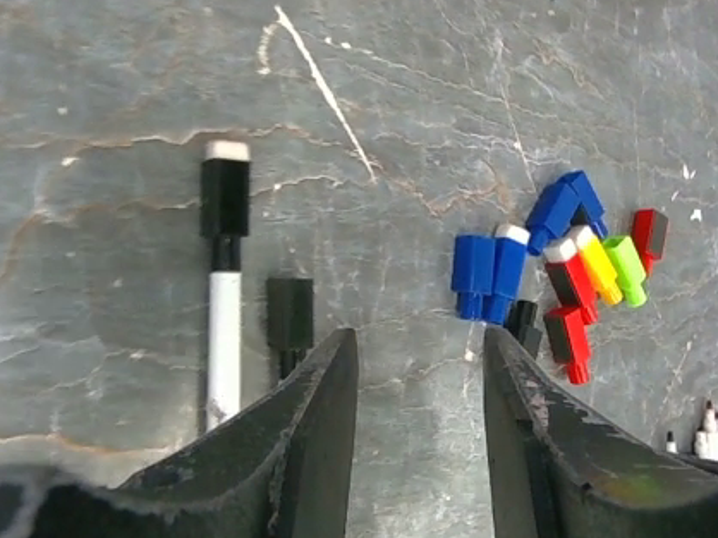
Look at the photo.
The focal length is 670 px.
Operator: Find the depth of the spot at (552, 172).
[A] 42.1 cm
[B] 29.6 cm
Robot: B
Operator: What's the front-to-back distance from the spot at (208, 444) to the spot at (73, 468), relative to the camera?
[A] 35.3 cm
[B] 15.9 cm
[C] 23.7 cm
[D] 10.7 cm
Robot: D
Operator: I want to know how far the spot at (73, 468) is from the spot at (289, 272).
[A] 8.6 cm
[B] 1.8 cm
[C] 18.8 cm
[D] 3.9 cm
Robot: A
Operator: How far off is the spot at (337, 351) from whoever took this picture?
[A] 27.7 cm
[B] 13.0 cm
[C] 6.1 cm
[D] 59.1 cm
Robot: B
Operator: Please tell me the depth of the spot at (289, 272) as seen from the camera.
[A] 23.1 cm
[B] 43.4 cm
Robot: A
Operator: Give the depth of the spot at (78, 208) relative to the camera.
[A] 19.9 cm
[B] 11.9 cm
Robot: A
